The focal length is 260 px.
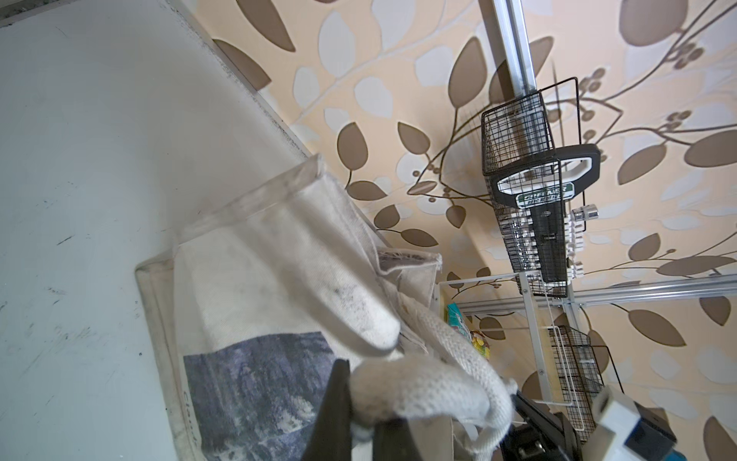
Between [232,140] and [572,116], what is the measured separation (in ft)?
1.923

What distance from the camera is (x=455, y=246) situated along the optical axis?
2.526 feet

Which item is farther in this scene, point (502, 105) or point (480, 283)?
point (480, 283)

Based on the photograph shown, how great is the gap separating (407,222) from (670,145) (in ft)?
1.702

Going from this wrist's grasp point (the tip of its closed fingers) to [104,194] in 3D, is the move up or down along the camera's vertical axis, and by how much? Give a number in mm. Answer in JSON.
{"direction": "up", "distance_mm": 87}

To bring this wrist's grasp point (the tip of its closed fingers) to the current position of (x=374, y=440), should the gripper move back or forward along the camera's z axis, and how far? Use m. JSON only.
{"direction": "back", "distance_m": 0.030}

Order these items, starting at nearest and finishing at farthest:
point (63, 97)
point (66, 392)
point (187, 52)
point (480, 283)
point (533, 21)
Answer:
point (66, 392) → point (63, 97) → point (533, 21) → point (187, 52) → point (480, 283)

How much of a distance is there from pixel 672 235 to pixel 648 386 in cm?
36.3

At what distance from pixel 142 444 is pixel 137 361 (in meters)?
0.075

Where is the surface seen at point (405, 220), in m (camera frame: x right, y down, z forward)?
(0.106, -0.025, 0.719)

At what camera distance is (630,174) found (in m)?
0.510

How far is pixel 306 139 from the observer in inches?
22.69

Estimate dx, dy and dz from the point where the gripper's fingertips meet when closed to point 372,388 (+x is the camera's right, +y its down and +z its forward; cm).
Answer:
(0.2, -1.2, -2.6)

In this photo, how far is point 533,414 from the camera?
0.278 m

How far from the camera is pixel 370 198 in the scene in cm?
67.8

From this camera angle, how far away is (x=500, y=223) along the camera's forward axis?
439mm

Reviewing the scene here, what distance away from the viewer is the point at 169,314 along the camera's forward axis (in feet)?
0.959

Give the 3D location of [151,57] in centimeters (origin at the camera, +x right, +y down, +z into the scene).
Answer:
(-29.9, -22.2, 35.2)

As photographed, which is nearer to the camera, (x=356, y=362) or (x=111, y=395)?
(x=356, y=362)

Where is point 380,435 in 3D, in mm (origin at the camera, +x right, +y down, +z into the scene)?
(3, 48, 64)

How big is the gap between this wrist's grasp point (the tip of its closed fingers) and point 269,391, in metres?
0.190

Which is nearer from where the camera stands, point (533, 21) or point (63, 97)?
point (63, 97)

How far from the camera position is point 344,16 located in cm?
39.8

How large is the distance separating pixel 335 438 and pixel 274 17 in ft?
1.747

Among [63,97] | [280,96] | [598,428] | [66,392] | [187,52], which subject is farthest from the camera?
[280,96]

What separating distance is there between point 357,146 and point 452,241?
38.7 cm

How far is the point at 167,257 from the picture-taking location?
1.019ft
